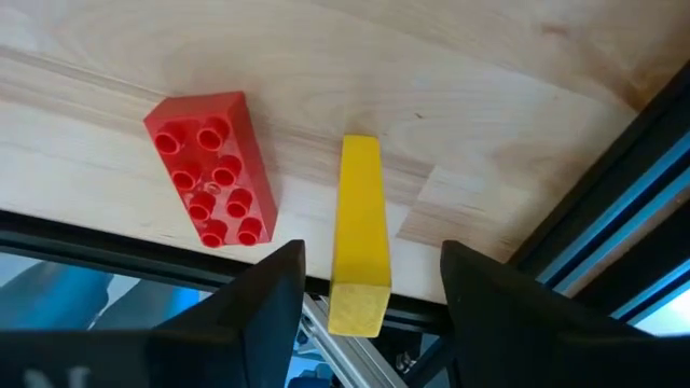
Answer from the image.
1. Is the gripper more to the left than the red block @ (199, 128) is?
no
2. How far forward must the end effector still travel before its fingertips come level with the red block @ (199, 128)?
Something like 2.5 centimetres.
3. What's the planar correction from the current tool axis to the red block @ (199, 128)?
It's 6.0 centimetres left and 3.4 centimetres up.
